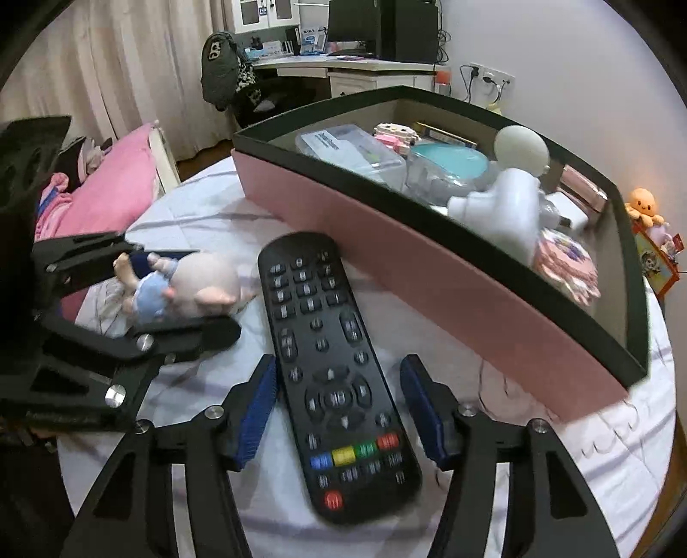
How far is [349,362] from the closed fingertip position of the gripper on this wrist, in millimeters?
23

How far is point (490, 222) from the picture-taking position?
0.360ft

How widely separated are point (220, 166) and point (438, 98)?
256 millimetres

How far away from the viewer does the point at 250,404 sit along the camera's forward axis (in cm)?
8.1

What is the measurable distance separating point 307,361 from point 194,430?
0.06 m

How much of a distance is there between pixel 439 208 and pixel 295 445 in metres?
0.15

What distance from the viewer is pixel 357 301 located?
137 millimetres

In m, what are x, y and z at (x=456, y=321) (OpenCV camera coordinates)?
(0.055, 0.012, 0.114)

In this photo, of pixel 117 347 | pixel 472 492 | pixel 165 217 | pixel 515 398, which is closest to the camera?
pixel 472 492

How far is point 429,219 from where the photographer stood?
0.304 feet

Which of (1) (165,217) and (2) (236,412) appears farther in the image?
(1) (165,217)

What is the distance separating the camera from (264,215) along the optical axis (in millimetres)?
183

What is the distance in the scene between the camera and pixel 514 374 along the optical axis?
103mm

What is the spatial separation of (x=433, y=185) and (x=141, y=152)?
3.954ft

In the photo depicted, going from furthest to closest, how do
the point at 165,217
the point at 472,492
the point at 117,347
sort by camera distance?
the point at 165,217
the point at 117,347
the point at 472,492

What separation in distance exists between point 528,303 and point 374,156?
0.14 m

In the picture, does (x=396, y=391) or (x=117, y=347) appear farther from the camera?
(x=396, y=391)

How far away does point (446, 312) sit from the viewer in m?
0.12

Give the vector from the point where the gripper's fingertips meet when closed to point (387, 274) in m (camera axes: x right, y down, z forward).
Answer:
(0.024, -0.047, 0.002)

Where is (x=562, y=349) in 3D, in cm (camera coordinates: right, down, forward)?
(8.6, 2.1, 7.3)

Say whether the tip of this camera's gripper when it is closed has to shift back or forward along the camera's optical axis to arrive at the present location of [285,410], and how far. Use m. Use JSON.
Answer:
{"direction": "back", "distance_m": 0.023}

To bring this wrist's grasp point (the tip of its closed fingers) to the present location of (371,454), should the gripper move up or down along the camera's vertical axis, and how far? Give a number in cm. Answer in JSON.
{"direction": "down", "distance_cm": 2.4}

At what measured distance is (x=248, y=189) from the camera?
18.5 centimetres

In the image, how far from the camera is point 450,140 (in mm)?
238

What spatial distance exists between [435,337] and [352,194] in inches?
3.09

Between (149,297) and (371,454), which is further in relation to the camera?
(149,297)

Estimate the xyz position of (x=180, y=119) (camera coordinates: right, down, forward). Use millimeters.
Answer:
(-1378, -1521, 1625)
